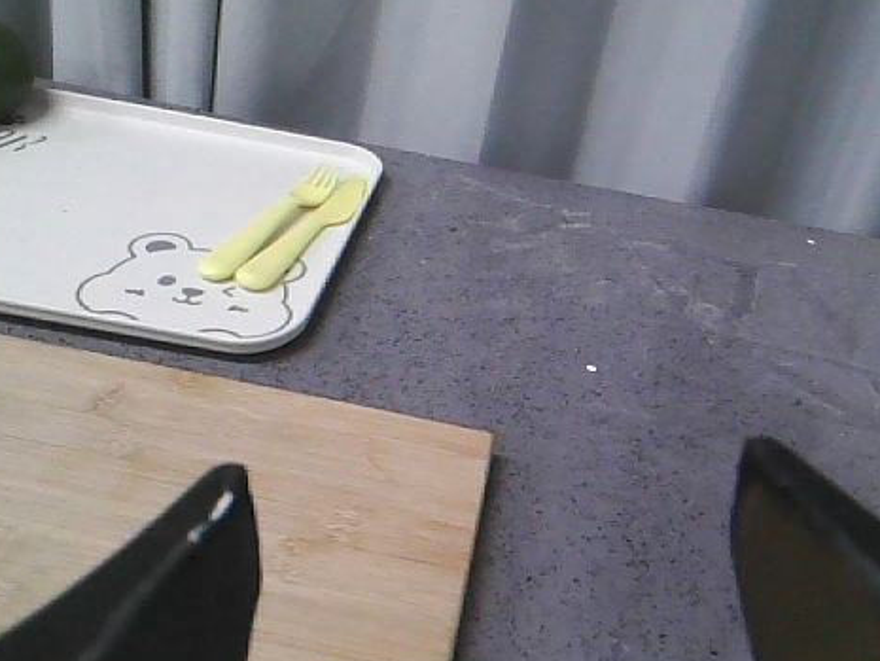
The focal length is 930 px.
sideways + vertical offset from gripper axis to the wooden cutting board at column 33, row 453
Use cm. It's 18.8 centimetres left and 13.5 centimetres down.
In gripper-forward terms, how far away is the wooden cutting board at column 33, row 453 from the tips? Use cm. Close to 23.2 centimetres.
